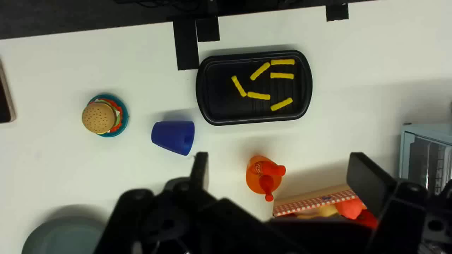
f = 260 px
Query: Which would hide a larger part of the camera image when carried close to the lens, the black tray at (228, 108) or the blue cup?
Result: The black tray
Query: If a gripper carried one of them right in front of its camera, which would leave less of the scene visible, the black tray at (228, 108) or the blue cup?
Result: The black tray
